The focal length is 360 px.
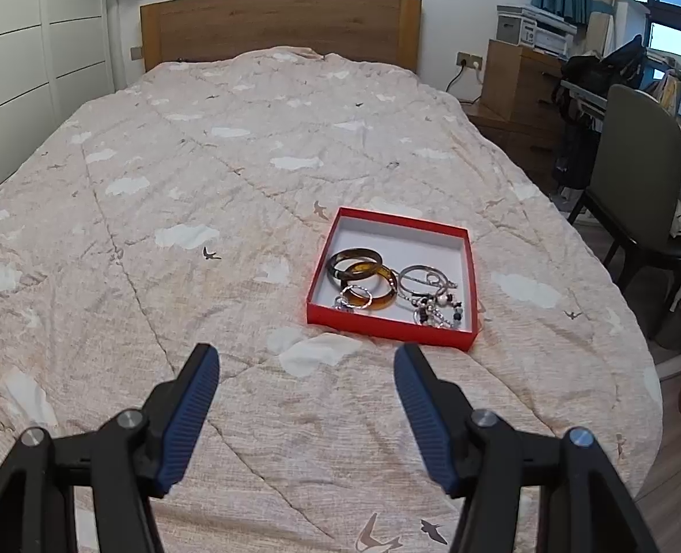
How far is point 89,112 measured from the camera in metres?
1.01

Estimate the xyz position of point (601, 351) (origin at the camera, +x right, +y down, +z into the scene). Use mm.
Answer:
(367, 108, 387)

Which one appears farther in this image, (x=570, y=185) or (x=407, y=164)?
(x=570, y=185)

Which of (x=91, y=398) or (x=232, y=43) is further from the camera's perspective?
(x=232, y=43)

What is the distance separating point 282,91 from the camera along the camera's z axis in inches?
46.91

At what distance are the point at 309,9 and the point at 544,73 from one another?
1.28 meters

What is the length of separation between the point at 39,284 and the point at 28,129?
3.946 ft

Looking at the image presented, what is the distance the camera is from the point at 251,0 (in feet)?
4.63

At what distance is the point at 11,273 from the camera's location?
1.303 ft

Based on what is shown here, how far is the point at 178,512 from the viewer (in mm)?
234

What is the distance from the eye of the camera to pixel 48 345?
0.34m

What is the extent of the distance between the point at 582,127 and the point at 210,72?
1.84 metres

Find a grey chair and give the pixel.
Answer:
(640,168)

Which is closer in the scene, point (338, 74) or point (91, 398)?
point (91, 398)

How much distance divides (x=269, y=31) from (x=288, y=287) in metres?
1.72

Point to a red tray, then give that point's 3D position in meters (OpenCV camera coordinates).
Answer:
(468,266), at (0.184, -0.013, 0.486)

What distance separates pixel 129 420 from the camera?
6.9 cm

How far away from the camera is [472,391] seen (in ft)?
1.17

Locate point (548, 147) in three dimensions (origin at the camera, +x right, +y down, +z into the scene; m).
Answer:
(1.193, -0.700, 1.653)
